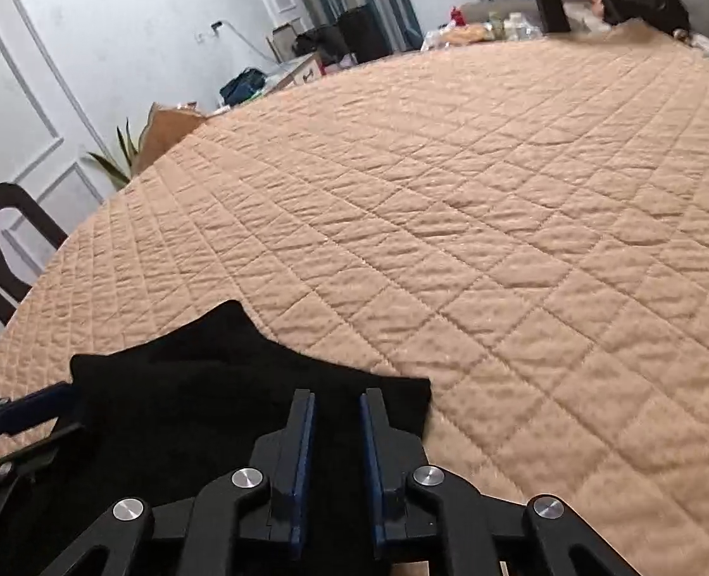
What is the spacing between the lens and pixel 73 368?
18.9 centimetres

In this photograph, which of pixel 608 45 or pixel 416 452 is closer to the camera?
pixel 416 452

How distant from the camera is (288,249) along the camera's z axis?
0.754 feet

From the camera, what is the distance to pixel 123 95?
1.453 m

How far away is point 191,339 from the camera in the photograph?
0.189m

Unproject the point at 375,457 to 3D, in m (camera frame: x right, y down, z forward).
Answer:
(0.005, 0.038, 0.082)

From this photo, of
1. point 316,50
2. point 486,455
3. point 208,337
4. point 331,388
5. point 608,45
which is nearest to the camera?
point 486,455

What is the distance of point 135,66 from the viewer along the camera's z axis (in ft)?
4.922

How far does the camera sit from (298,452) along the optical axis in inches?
3.25

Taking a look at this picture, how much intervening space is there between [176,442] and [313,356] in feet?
0.232

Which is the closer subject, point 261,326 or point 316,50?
point 261,326

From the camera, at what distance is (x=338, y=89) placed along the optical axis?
446 millimetres

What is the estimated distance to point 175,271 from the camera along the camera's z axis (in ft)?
0.863

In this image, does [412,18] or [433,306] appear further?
[412,18]

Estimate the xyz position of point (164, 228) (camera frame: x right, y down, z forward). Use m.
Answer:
(-0.174, -0.057, 0.328)

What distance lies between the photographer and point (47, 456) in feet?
0.432

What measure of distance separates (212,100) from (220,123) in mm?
1847

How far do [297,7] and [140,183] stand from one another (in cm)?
363.3

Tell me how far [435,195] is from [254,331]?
0.412 ft

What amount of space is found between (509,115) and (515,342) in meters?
0.208

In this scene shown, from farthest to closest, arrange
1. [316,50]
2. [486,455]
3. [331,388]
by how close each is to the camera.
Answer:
1. [316,50]
2. [331,388]
3. [486,455]

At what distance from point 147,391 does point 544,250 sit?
7.68 inches

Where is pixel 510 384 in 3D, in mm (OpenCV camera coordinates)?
(54, 33, 125)
